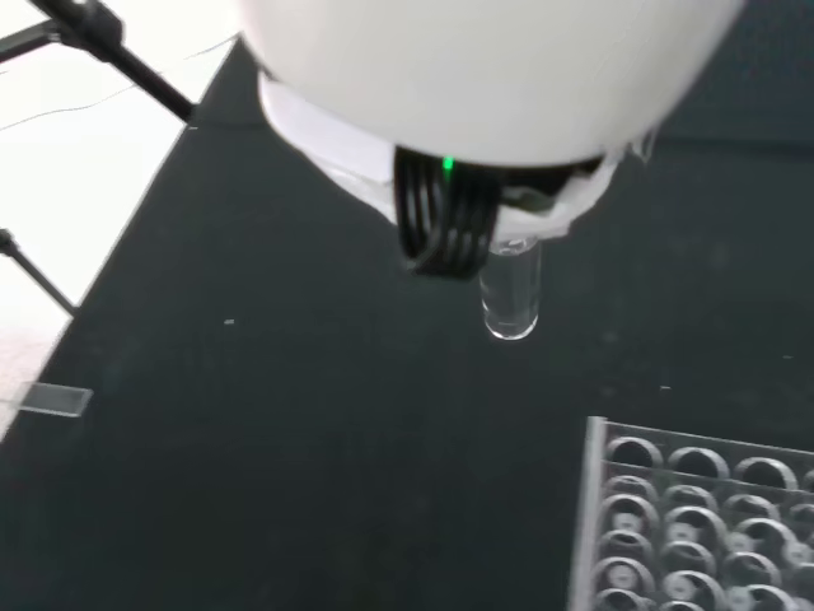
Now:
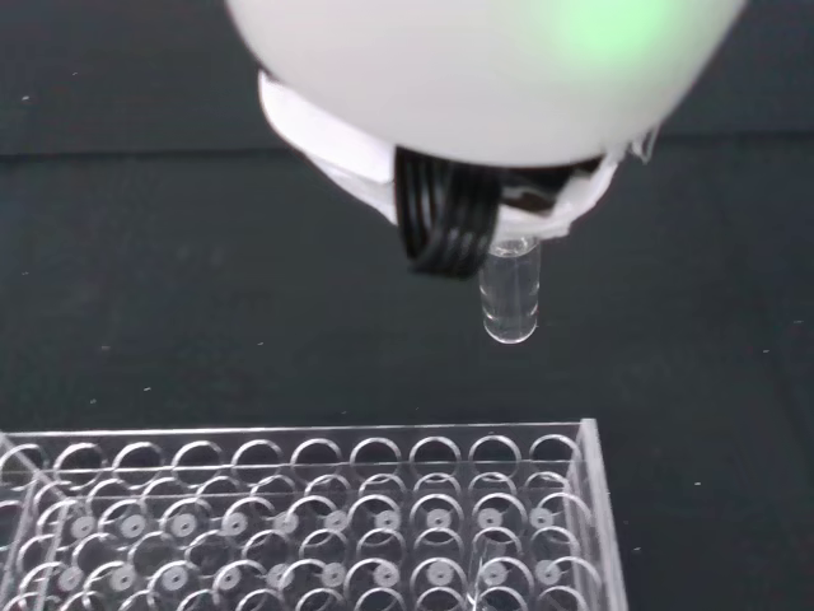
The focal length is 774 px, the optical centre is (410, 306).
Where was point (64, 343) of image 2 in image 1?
[565, 331]
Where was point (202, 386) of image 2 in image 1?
[723, 399]
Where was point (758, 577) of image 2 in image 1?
out of view
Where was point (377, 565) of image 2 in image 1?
out of view
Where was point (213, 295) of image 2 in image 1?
[718, 302]
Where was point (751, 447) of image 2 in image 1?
out of view
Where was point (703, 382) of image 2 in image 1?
out of view
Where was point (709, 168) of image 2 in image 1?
out of view
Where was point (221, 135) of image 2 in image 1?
[703, 129]
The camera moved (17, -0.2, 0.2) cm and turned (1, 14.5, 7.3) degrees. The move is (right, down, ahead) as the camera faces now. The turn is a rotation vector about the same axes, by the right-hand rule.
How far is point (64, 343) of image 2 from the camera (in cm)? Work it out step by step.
Match in image 1: (565, 331)
Lens distortion: small
Without the rotation = (565, 331) rotated by (-1, -14.5, -7.3) degrees = (370, 337)
Disparity in x = 370 - 64 = 306 px
Pixels from centre = 370 - 410 = -40 px
Depth = (focal length * move right - pixels from centre * move ahead) / disparity = (774 * 17 - (-40) * 0.2) / 306 = (13158 - (-8)) / 306 = 13166 / 306 = 43.0 cm
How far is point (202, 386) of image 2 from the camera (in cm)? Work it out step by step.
Match in image 1: (723, 399)
Lens distortion: small
Without the rotation = (723, 399) rotated by (-1, -14.5, -7.3) degrees = (522, 380)
Disparity in x = 522 - 202 = 320 px
Pixels from centre = 522 - 410 = 112 px
Depth = (focal length * move right - pixels from centre * move ahead) / disparity = (774 * 17 - 112 * 0.2) / 320 = (13158 - 22.4) / 320 = 13135.6 / 320 = 41.0 cm
